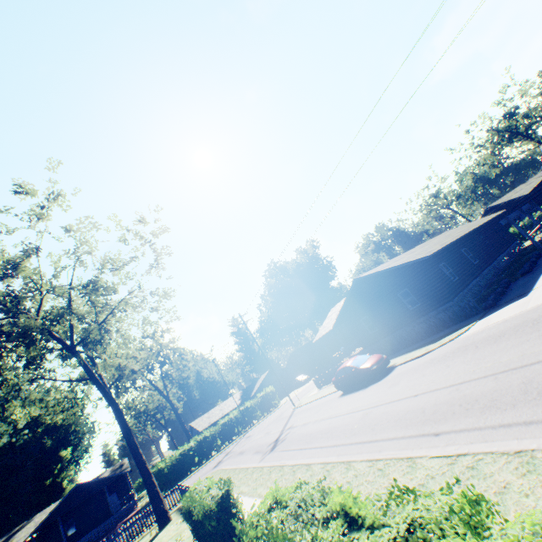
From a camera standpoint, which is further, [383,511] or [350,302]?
[350,302]

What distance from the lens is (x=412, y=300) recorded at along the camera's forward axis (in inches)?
1260

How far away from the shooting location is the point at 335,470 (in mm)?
8797

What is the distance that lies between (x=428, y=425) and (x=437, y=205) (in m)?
69.0

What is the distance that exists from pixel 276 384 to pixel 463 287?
42.5 meters

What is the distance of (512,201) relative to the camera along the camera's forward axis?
129 ft

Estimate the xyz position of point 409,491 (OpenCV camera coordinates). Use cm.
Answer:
(145, 232, 285)

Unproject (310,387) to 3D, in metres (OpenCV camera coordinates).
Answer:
(5.45, 16.13, 37.53)

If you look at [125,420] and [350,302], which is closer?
[125,420]

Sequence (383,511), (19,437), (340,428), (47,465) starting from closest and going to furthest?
(383,511) < (340,428) < (19,437) < (47,465)

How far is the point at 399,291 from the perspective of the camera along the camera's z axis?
72.5 ft

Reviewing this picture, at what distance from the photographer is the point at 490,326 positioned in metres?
12.5

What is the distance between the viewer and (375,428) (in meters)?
10.2

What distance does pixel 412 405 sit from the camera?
1002cm

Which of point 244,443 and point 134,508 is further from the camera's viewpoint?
point 134,508

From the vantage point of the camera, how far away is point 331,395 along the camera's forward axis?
864 inches

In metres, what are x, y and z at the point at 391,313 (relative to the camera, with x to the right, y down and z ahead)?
(10.34, 3.66, 23.22)

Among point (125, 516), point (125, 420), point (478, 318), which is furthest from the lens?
point (125, 516)

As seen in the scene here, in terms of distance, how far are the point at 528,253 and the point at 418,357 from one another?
61.3ft

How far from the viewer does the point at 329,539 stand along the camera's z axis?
3133mm

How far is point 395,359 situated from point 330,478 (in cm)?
1225

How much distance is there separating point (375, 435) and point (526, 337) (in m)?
6.11

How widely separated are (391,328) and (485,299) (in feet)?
23.9
